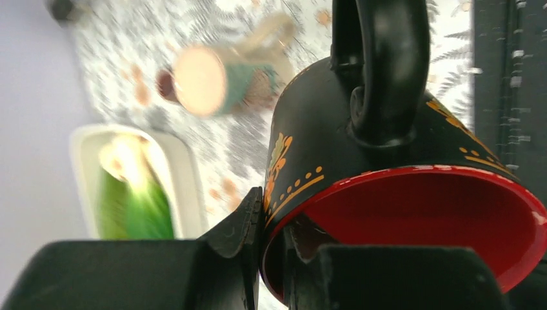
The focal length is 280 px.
How far is it from the surface at 500,40 over to the handle seen at 387,64, in cm? Roughly is fine. Digits only. -> 29
Let me know the depth of the surface at 500,40. In cm, please. Roughly is fine. Digits only. -> 27
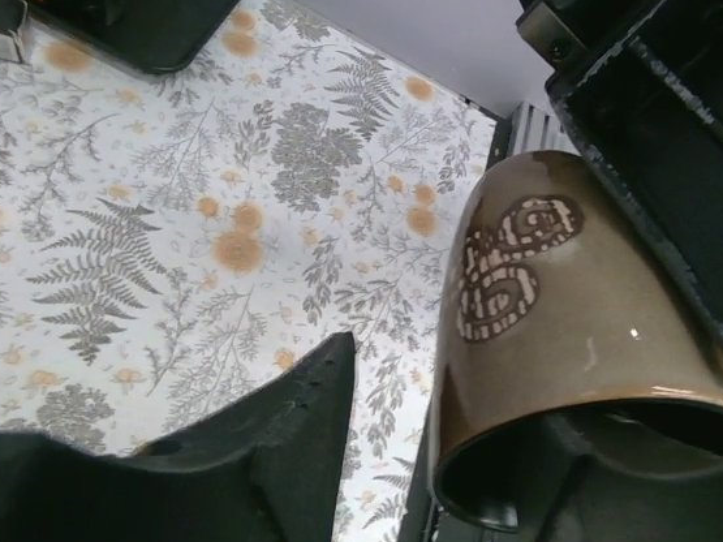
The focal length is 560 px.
How far is it from the brown mug seen at 567,321 over to the surface at 341,123, in cm? Roughly is fine. Digits only. -> 63
Let me know the depth of the brown mug seen at 567,321. In cm, please. Roughly is fine. Digits only. -> 10
